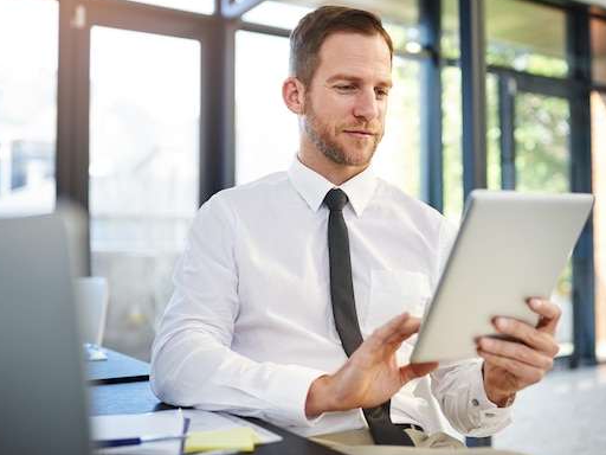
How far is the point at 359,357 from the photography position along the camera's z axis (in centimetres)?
100

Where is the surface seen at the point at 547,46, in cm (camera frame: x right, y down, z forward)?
(115, -85, 324)

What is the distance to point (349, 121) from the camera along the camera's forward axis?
1468 millimetres

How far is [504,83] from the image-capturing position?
3.43 meters

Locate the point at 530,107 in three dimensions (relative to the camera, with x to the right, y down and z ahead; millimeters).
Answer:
(1107, -584, 3349)

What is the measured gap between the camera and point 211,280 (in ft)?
4.36

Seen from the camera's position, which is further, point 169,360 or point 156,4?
point 156,4

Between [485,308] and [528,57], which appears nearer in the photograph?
[485,308]

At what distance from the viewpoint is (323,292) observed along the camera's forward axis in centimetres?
137

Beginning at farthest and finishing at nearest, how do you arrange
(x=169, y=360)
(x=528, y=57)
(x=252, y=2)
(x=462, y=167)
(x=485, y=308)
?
(x=252, y=2) > (x=528, y=57) > (x=462, y=167) > (x=169, y=360) > (x=485, y=308)

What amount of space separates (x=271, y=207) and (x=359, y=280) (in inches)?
9.4

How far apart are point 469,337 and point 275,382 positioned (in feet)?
1.00

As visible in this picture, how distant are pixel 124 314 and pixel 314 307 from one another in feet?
9.39

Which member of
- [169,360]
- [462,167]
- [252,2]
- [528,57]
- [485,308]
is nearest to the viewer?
[485,308]

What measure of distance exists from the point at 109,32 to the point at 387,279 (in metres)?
3.15

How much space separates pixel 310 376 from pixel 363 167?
1.88 ft

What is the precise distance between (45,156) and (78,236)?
353 centimetres

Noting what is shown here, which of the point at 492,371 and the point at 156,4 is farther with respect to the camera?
the point at 156,4

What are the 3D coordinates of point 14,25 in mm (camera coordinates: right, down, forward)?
(-1544, -1082, 3744)

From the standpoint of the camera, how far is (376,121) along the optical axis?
146cm

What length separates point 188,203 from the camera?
429 cm

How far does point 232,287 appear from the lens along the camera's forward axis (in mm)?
1349

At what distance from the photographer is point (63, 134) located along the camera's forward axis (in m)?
3.85
